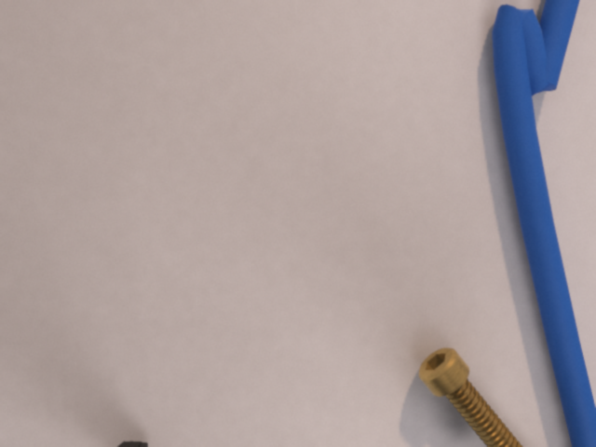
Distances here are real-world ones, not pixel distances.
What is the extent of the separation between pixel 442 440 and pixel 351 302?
0.121 feet

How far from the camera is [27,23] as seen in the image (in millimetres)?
98

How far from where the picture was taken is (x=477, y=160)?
104mm

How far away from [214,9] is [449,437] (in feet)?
0.337

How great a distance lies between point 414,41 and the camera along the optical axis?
0.334 feet

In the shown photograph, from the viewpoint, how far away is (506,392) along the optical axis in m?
0.108

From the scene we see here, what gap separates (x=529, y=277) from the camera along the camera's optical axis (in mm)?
106

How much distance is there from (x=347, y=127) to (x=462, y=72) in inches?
1.04

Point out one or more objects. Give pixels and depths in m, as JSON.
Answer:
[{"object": "bolt", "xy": [465, 397], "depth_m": 0.100}]

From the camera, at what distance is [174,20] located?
99 mm

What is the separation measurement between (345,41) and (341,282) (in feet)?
0.163

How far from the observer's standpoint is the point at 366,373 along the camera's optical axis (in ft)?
0.348

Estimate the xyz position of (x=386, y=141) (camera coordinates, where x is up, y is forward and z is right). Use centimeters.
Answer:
(1.7, 10.3, 1.8)

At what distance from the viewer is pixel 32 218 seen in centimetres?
10.0

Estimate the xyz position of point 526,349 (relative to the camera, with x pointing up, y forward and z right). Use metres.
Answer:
(-0.027, 0.107, 0.050)
